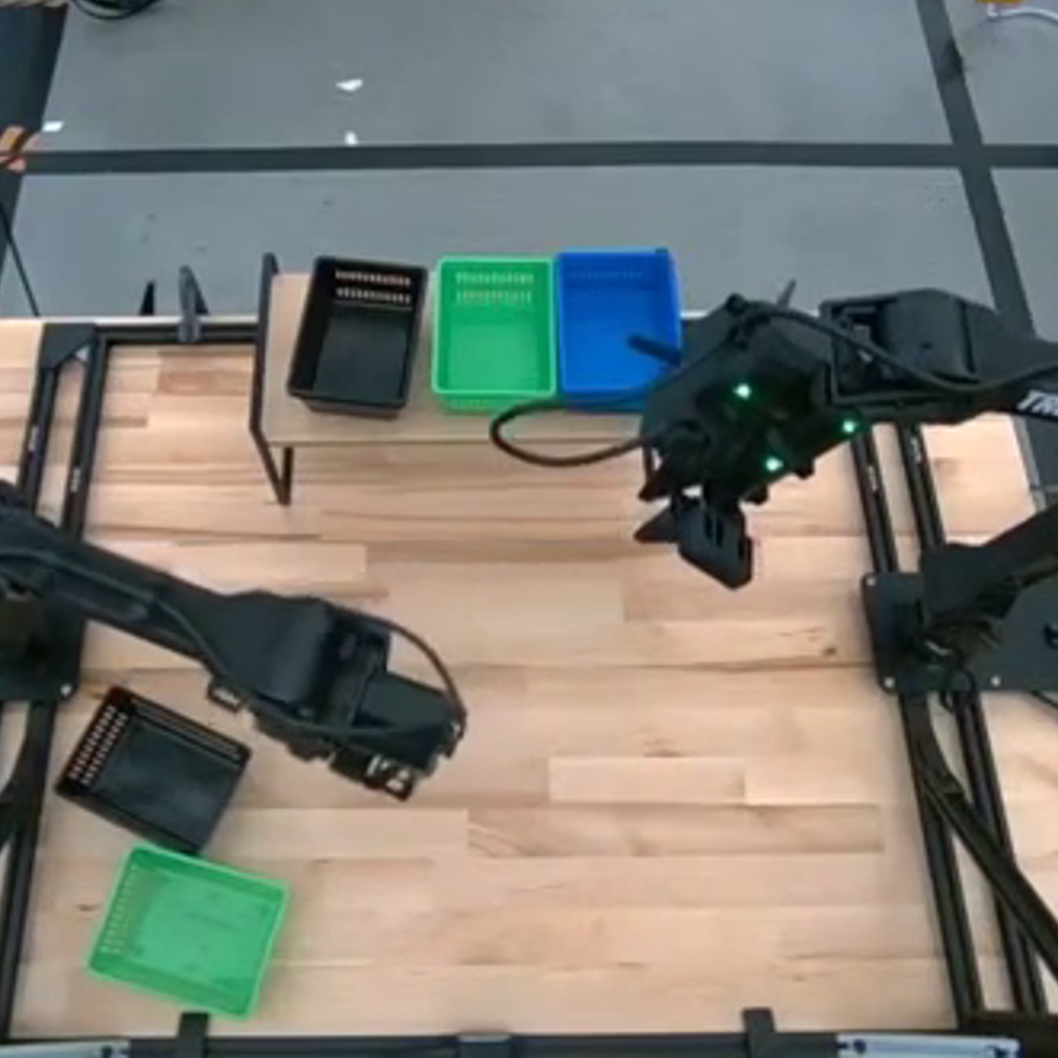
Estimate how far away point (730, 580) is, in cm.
68.1
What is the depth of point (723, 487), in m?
0.710
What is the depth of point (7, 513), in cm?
63.1
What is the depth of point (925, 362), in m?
0.583
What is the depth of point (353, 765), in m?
0.798
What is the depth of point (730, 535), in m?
0.680
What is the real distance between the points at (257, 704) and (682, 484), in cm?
36.7
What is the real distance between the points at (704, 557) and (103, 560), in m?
0.382
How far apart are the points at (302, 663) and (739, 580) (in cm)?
29.2
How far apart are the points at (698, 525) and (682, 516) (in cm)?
1.8
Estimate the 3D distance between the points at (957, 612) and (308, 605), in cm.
59.5
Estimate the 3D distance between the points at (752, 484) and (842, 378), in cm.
11.6
